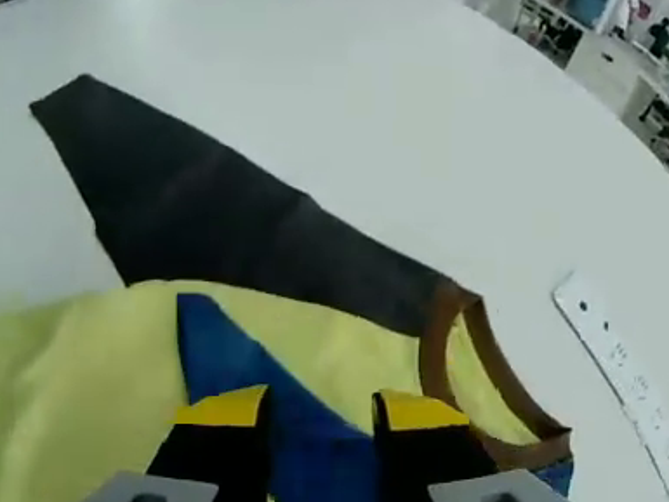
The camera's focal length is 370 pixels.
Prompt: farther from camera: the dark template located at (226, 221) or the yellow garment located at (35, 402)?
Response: dark template

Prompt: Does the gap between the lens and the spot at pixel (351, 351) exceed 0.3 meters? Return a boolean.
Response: False

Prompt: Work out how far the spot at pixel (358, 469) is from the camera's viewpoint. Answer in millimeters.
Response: 173

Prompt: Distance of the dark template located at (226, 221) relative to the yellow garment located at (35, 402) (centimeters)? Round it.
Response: 18

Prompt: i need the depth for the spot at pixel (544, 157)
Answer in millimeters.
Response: 393

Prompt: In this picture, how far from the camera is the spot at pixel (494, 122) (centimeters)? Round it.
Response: 41

